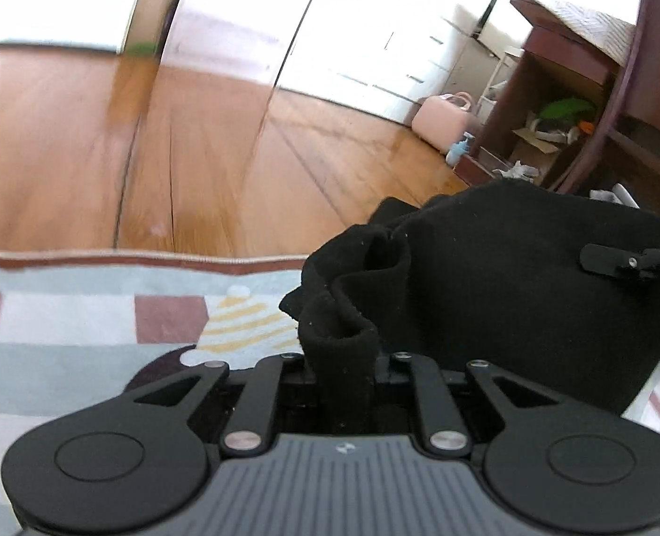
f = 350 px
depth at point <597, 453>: 46 mm
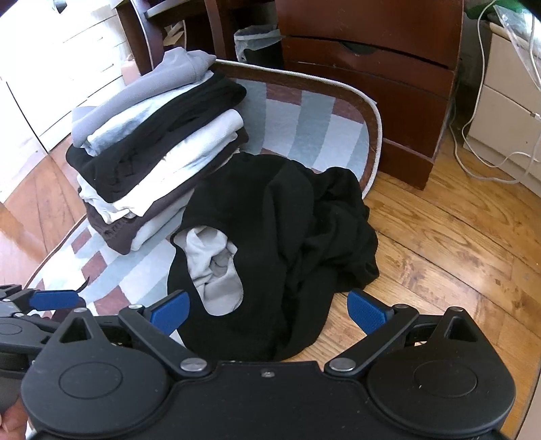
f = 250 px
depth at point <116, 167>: 326 mm
